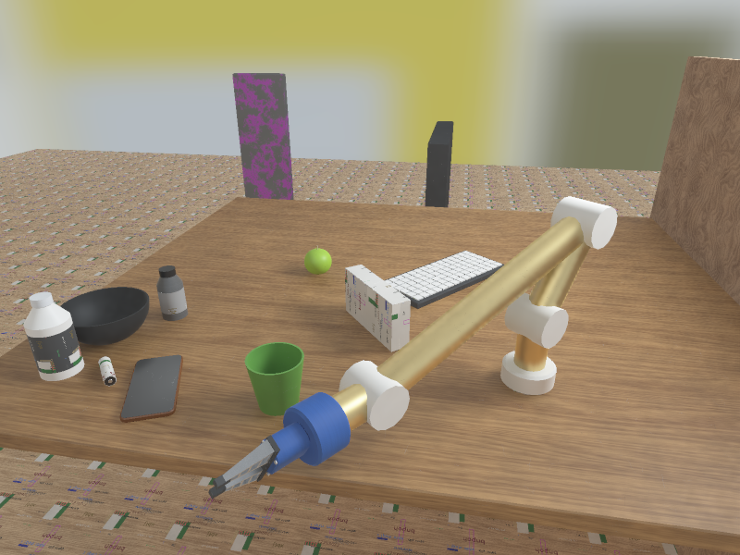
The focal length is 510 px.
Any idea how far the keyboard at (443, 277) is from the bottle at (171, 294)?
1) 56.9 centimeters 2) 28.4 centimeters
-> 1)
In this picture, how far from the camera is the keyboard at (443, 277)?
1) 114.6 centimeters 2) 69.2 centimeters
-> 1)
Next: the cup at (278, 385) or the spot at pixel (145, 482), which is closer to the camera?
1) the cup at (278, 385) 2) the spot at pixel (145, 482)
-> 1)
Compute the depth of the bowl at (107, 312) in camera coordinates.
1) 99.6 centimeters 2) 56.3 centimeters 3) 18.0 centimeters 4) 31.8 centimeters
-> 1)
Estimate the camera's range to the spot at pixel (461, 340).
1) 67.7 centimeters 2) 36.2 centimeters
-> 1)
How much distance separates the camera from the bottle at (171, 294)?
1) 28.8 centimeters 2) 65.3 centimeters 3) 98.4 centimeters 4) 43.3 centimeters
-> 3)
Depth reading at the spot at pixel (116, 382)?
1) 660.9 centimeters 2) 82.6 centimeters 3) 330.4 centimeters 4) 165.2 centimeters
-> 2)
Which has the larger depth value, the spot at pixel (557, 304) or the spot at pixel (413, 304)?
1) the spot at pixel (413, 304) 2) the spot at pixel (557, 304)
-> 1)
